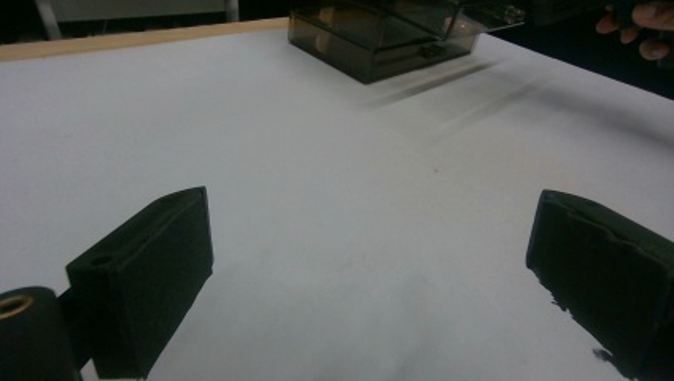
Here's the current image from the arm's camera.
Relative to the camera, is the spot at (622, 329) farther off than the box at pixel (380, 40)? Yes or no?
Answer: No
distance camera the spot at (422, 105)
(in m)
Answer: Somewhere near 0.344 m.
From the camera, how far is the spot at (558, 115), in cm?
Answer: 37.7 cm or so.
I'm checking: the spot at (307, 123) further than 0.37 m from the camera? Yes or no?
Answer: No
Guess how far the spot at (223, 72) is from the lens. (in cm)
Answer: It's about 33.7 cm away.
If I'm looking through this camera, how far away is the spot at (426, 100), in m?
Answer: 0.354 m.
